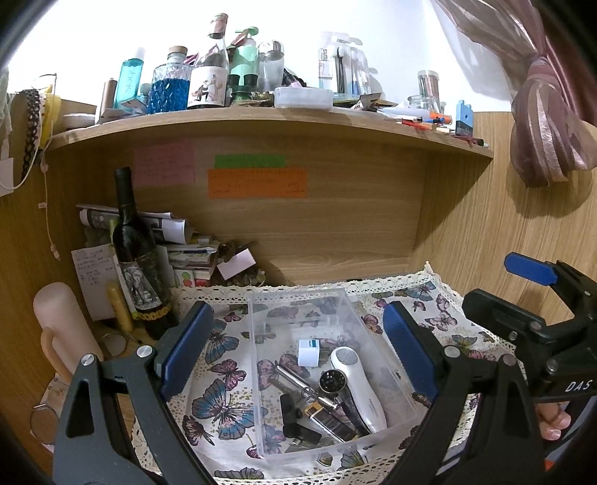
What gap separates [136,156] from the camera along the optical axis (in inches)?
14.81

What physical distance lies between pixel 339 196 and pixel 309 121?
0.283 meters

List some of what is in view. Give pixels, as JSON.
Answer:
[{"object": "wooden shelf", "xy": [261, 127]}]

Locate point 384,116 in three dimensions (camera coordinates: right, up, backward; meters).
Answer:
(0.111, 0.162, -0.252)

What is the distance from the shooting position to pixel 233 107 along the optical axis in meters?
0.214

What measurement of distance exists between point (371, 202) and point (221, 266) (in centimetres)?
36.6

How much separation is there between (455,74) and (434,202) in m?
0.364

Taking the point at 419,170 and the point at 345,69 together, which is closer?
the point at 345,69

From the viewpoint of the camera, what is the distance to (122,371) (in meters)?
0.053

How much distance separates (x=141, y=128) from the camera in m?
0.205

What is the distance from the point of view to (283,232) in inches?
20.07

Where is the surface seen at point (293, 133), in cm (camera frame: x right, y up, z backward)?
(-1.1, 19.7, -38.6)

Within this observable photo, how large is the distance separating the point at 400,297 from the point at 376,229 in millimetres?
180

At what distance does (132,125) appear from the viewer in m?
0.192

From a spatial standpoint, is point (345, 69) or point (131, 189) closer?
point (131, 189)

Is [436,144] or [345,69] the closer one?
[436,144]

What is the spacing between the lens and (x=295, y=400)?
249 mm

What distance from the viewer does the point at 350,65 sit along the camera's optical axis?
0.360 metres
